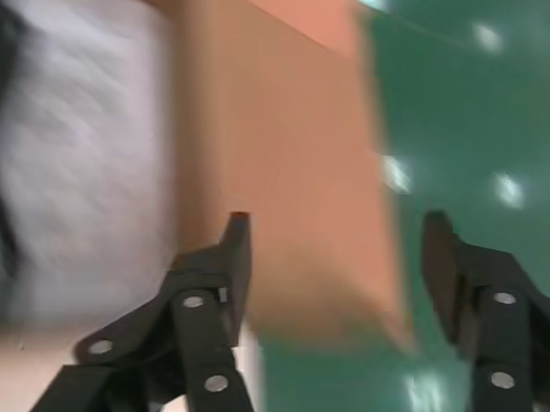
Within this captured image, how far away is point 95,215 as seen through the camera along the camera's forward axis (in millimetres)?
334

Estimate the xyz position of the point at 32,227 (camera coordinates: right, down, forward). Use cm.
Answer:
(-13.8, 1.3, 31.3)

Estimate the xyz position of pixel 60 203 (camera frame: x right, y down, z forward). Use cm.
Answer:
(-12.7, -0.1, 32.4)

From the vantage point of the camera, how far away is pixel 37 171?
0.320m

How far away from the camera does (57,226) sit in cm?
32.1

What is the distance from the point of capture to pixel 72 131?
1.094ft

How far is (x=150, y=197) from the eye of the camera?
0.353m

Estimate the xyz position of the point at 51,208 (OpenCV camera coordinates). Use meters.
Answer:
(-0.131, 0.002, 0.321)

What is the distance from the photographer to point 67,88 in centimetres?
33.5

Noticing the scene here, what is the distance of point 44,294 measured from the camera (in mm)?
308

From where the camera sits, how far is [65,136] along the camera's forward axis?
1.085 feet

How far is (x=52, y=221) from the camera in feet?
1.049
